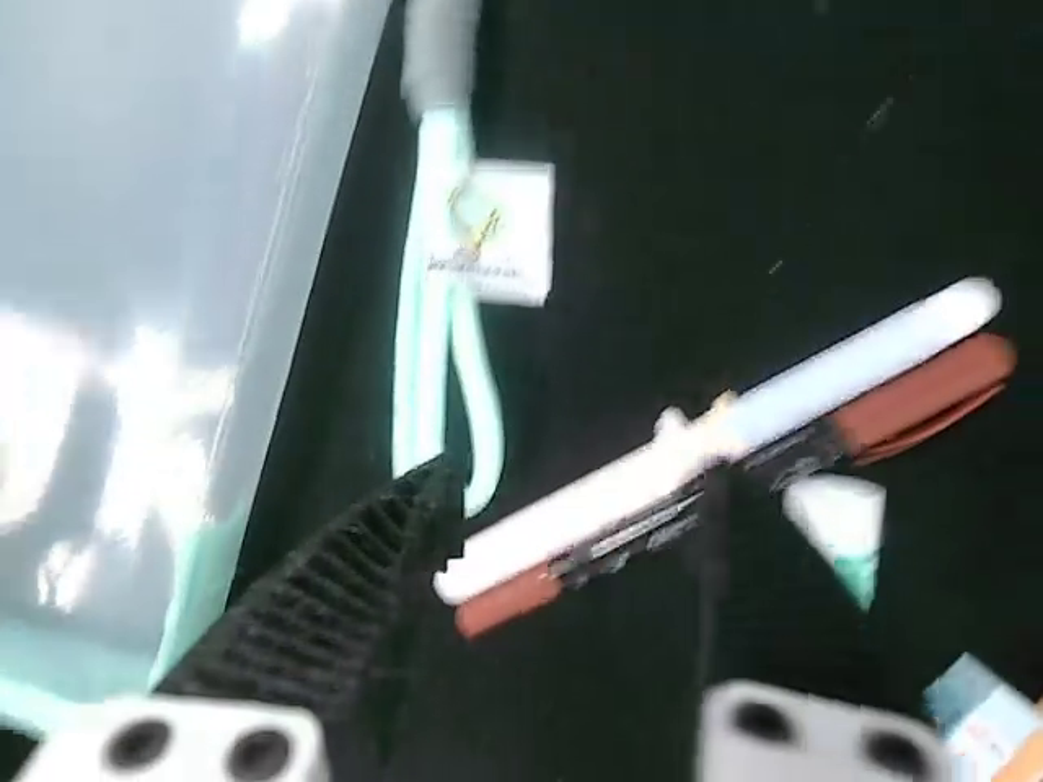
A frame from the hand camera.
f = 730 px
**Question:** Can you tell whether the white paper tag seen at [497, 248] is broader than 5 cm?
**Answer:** nope

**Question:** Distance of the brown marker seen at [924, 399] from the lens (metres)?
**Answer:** around 0.169 m

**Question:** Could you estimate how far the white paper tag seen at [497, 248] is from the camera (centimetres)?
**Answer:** around 17.3 cm

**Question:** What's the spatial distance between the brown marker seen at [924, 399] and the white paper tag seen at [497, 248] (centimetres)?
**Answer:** around 10.4 cm

